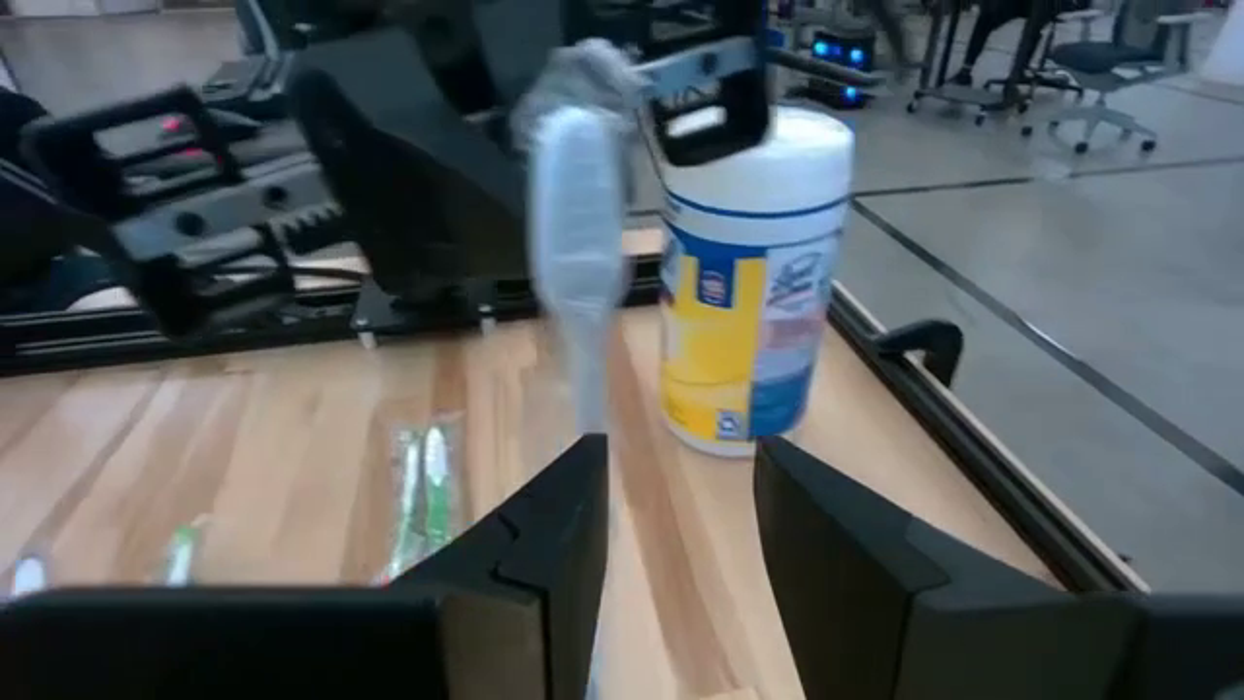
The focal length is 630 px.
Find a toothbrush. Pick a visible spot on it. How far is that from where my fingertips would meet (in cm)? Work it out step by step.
Where the fingertips would meet: at (683, 459), depth ≈ 10.9 cm
Toothbrush: at (576, 191), depth ≈ 9.5 cm
Ahead = object depth − fingertip depth = 9.5 − 10.9 = -1.4 cm
Right of the fingertips ≈ -1.7 cm
Down from the fingertips ≈ -4.3 cm
Total distance = √(ahead² + right² + down²) = √((-1.4)² + (-1.7)² + (-4.3)²) = 4.8 cm
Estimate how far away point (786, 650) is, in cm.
32.0
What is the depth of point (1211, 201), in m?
2.976
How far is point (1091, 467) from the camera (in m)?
1.588
